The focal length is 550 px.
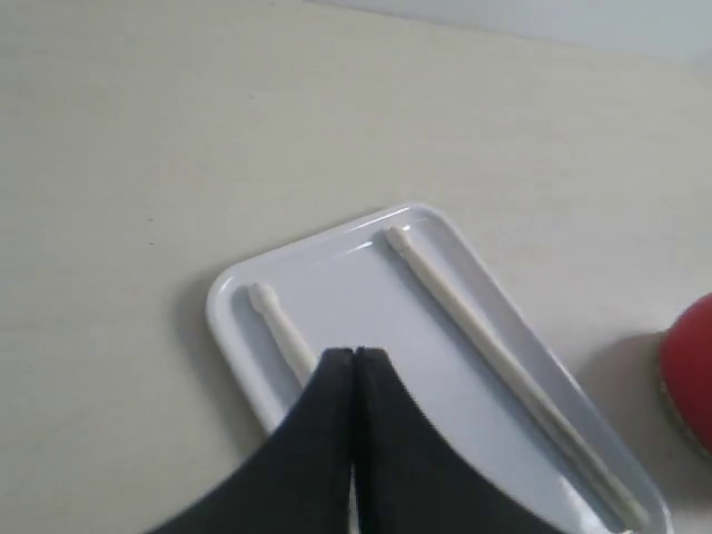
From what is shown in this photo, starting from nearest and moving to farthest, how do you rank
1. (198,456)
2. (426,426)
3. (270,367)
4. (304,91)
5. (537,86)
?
(426,426) → (198,456) → (270,367) → (304,91) → (537,86)

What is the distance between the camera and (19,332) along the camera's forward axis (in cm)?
25.9

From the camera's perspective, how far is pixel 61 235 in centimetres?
29.2

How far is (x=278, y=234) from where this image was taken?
1.138ft

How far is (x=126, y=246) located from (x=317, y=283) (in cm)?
11.0

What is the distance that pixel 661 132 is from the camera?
627 mm

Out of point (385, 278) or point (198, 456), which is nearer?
point (198, 456)

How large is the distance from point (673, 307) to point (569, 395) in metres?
0.17

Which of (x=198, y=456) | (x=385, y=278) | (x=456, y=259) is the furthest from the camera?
(x=456, y=259)

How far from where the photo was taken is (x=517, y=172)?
481 mm

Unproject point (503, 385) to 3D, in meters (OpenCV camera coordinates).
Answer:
(0.095, 0.091, 0.349)

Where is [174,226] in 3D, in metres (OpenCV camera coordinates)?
(-0.105, -0.009, 0.321)

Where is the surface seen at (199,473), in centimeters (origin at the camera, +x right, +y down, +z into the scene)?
(-7.2, 10.7, 25.6)

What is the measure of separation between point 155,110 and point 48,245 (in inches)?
4.69

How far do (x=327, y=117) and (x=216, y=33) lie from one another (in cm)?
10.7

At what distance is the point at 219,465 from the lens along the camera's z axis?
261 millimetres

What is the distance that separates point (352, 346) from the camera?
0.32 meters

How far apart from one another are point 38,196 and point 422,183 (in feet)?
0.85

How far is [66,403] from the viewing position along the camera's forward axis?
0.25 metres

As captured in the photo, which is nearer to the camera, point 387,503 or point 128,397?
point 387,503

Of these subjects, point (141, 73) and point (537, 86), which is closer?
point (141, 73)

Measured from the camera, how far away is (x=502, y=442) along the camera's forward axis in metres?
0.33

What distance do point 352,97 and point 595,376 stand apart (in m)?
0.28
